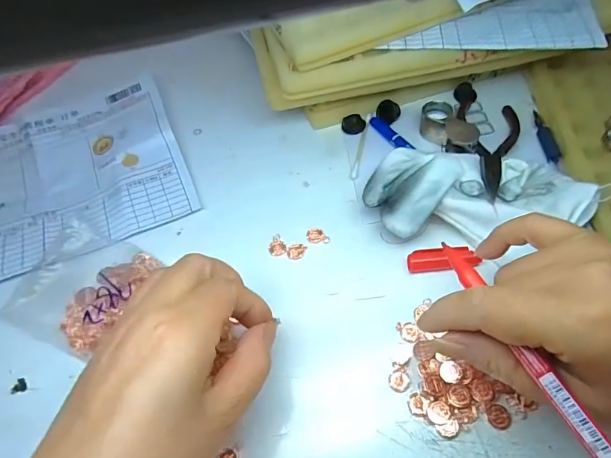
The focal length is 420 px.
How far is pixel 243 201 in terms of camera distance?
31.1cm

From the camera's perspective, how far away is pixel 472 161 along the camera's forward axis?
0.281 m

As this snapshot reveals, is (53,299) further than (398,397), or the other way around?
(53,299)

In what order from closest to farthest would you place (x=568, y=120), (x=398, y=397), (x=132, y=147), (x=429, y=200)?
(x=398, y=397) → (x=429, y=200) → (x=568, y=120) → (x=132, y=147)

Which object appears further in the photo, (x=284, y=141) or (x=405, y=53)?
(x=284, y=141)

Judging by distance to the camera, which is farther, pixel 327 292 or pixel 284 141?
pixel 284 141

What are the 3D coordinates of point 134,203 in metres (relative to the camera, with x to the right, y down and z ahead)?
(-0.121, -0.019, 0.313)

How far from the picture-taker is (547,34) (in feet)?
0.897

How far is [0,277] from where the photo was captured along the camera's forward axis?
0.952 feet

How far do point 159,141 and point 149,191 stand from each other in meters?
0.045

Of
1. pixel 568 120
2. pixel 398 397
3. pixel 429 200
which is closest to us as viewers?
pixel 398 397

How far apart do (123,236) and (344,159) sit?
0.166m

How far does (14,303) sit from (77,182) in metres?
0.100

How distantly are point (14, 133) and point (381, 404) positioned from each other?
13.66 inches

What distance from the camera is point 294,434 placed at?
0.223 m

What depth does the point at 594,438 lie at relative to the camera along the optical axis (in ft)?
0.480

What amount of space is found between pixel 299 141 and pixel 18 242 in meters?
0.209

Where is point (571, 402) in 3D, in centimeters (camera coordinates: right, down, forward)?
(10.2, 6.6, 15.4)

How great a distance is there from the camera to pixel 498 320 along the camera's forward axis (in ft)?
0.537

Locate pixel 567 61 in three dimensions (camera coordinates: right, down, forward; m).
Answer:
(0.220, -0.141, 0.338)

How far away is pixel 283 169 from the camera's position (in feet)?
1.073

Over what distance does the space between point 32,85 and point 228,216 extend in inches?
9.56

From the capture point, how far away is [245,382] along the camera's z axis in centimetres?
18.9
